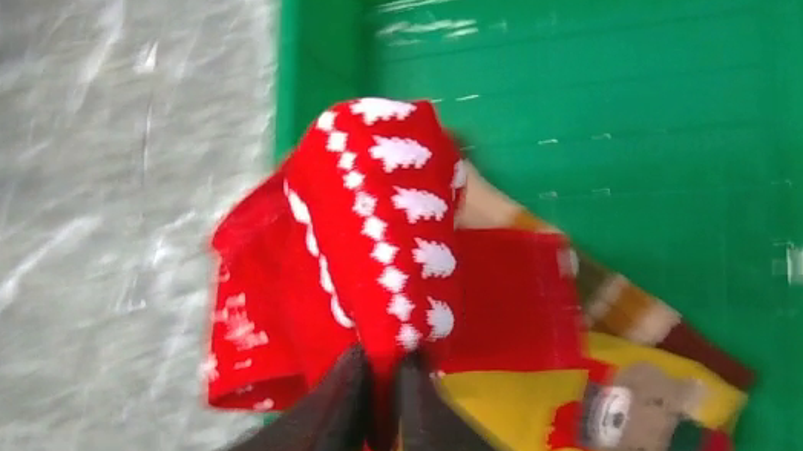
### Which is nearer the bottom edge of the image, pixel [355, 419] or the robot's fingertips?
Pixel [355, 419].

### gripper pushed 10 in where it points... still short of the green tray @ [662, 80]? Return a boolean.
False

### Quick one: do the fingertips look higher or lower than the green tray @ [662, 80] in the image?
Lower.

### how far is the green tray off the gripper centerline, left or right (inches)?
5.0 in right.

